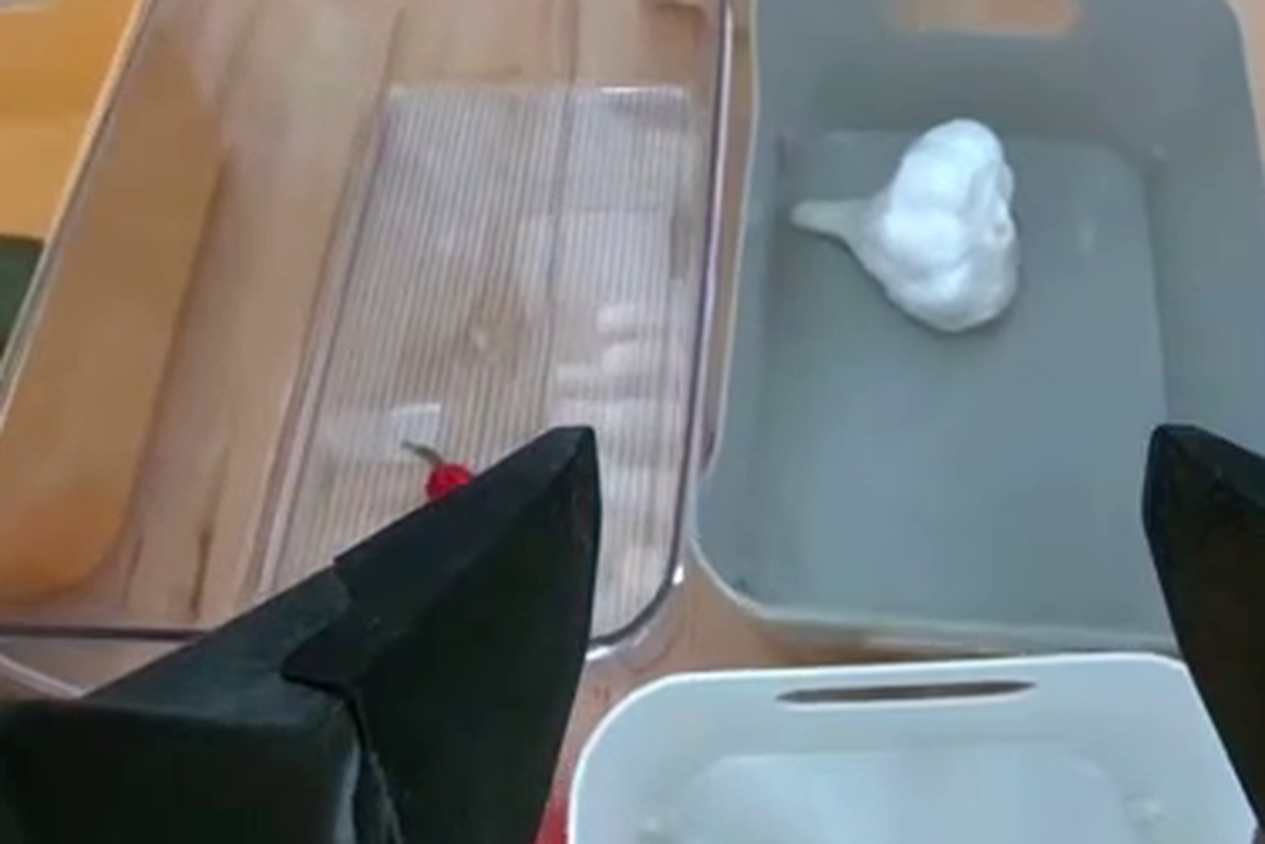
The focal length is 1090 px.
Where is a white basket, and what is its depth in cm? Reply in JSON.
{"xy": [1021, 771], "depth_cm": 27.8}
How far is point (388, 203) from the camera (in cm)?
37.5
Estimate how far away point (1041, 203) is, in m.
0.364
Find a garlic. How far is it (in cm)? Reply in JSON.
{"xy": [933, 233], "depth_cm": 30.8}
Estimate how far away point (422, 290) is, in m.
0.358
